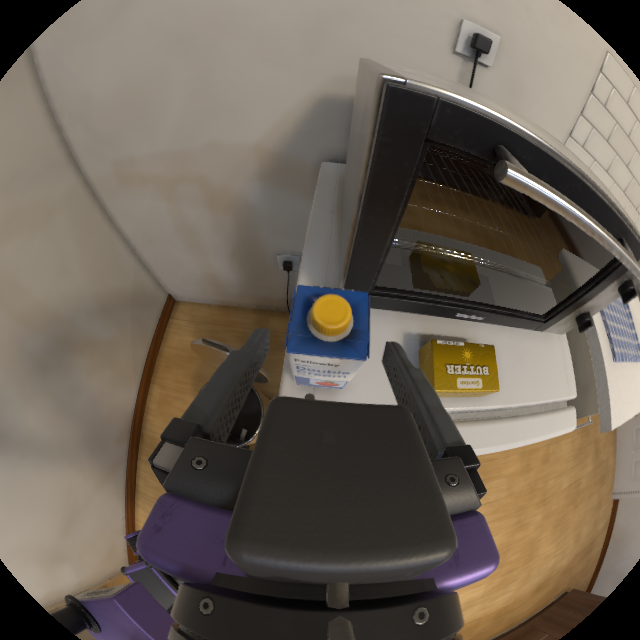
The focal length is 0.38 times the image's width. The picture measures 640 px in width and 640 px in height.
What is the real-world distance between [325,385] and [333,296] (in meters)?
0.119

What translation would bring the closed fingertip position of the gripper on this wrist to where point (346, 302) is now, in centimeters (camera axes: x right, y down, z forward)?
(1.2, -3.0, -1.2)

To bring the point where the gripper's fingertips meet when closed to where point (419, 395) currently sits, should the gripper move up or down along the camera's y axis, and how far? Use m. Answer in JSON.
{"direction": "down", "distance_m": 0.018}

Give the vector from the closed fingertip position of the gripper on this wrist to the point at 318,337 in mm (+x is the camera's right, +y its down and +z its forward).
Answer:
(-6, -7, -8)

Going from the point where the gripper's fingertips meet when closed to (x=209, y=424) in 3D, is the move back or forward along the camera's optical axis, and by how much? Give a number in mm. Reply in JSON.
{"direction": "back", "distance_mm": 93}

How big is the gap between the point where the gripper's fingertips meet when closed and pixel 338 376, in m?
0.043

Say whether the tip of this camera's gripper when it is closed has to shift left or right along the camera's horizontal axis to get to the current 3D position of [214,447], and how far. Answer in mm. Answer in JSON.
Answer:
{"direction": "left", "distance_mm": 34}

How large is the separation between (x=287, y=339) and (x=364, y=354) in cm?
5.2

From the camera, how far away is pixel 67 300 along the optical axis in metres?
0.504

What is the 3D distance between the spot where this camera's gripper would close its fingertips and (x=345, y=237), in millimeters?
132

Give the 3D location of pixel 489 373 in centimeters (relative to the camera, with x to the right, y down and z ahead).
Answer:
(20.4, 6.5, 23.6)

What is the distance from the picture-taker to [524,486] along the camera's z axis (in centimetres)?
82.1

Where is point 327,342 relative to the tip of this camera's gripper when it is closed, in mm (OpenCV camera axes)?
(0, -3, -9)

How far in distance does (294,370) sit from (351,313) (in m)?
0.075

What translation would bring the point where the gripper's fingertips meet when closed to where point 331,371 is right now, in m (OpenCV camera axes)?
(0.004, 0.022, 0.016)

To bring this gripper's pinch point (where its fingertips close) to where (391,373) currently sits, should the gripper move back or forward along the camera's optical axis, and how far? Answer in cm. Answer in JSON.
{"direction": "back", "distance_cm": 2.5}

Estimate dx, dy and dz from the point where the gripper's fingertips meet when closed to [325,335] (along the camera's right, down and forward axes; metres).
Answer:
(-0.002, -0.008, -0.011)

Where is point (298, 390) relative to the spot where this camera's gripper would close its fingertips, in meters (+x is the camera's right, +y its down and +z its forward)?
(-0.029, 0.061, 0.095)

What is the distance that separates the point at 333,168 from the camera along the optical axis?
0.463 meters

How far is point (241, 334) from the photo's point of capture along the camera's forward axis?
1.189 meters
